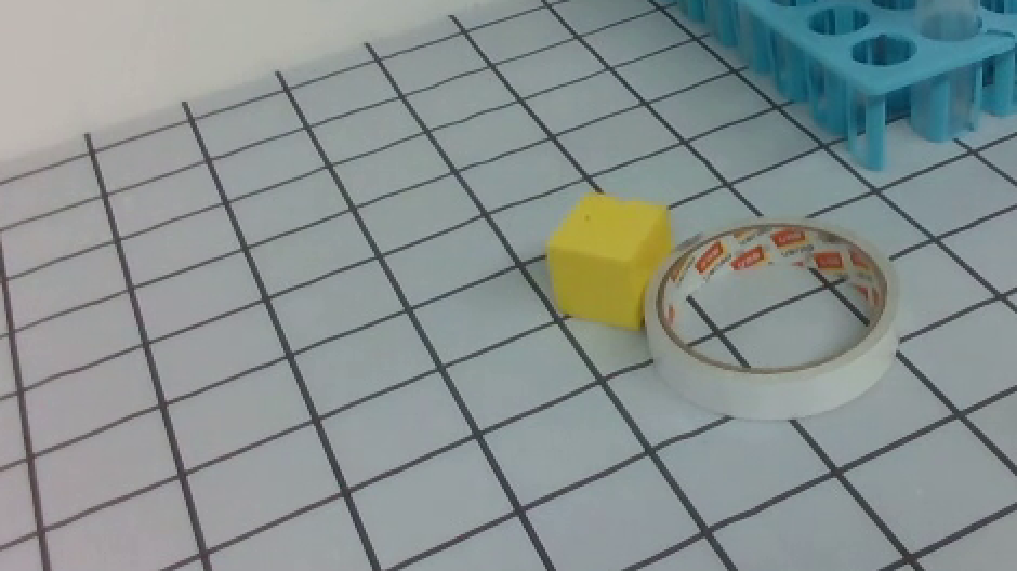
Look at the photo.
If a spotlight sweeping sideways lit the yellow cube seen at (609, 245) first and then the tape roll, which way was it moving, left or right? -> Right.
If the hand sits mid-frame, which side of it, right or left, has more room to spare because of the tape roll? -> Left.
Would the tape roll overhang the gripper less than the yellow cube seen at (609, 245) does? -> No.
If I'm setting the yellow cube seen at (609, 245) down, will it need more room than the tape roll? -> No.
